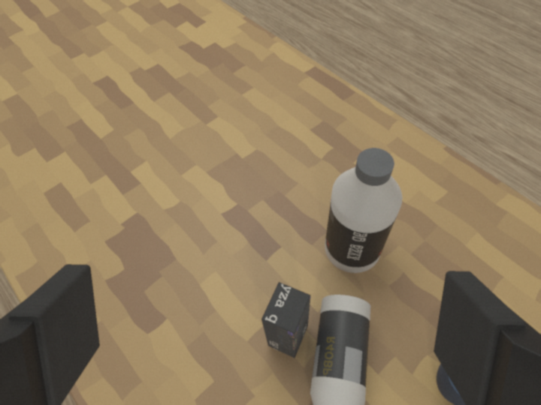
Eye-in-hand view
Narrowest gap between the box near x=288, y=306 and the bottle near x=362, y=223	7 cm
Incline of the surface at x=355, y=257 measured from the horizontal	90 degrees
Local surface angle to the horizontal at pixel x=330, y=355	28 degrees
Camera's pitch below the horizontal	58 degrees
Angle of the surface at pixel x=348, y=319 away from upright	86 degrees
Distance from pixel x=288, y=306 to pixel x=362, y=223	10 cm
